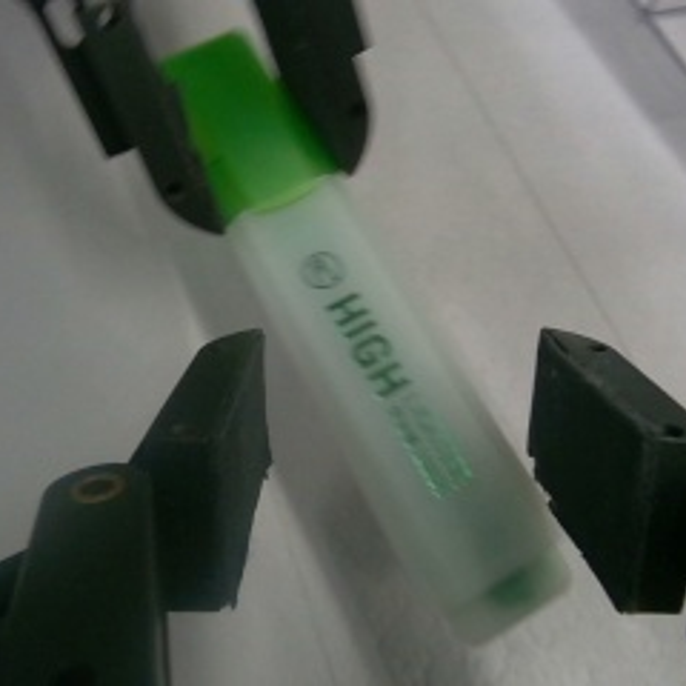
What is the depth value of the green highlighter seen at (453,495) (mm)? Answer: 103 mm
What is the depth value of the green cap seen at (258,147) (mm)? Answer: 117 mm
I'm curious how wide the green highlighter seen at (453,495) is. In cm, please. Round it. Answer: 2 cm
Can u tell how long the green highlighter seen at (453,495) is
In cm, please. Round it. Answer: 12 cm
